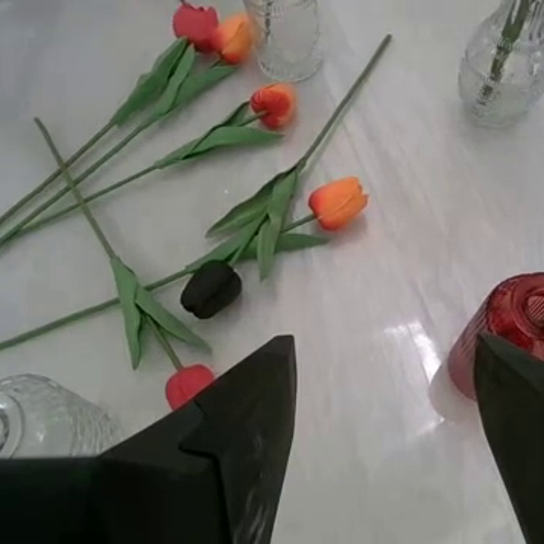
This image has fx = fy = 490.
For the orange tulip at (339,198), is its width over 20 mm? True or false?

true

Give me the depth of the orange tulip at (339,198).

374 mm

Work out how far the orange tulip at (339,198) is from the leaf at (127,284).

172 mm

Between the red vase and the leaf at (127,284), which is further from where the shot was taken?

the leaf

